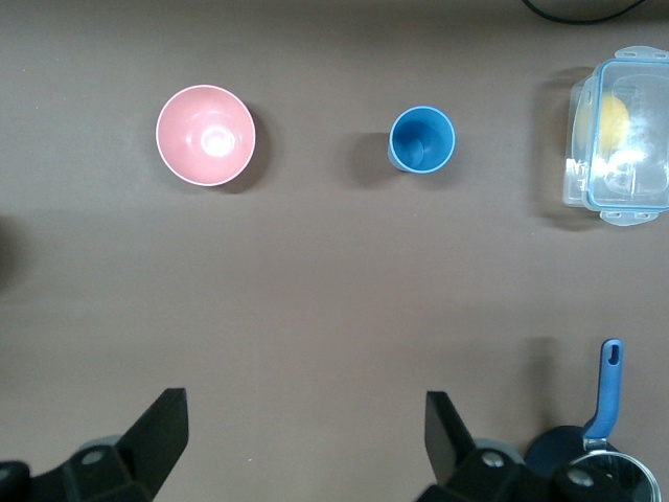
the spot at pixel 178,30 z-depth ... 58.6cm
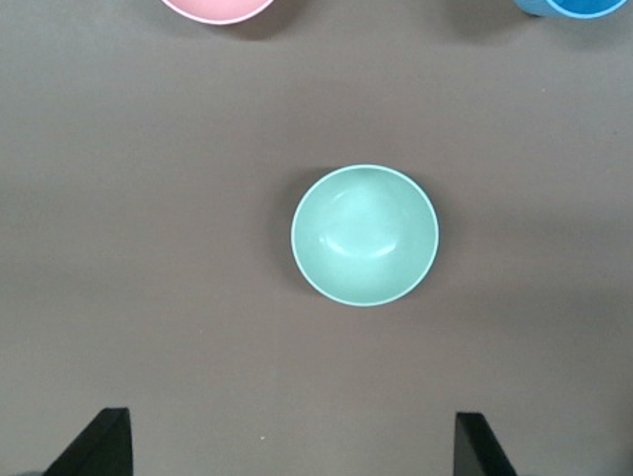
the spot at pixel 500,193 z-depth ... 53.8cm
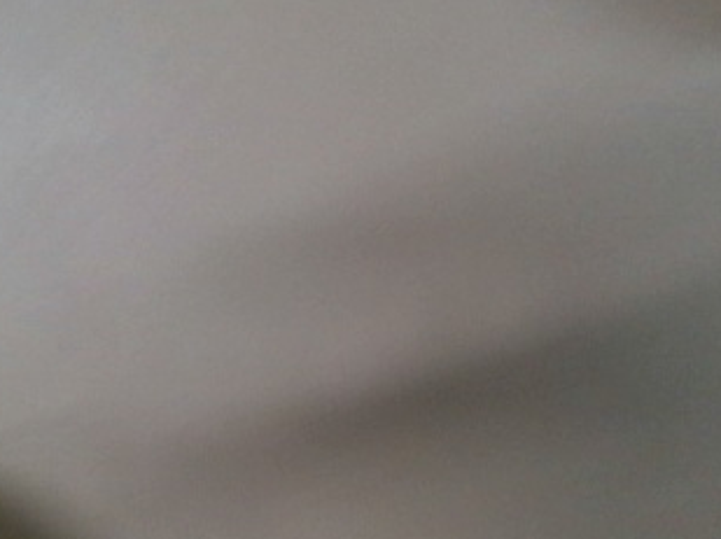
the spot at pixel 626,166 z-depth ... 30.5cm
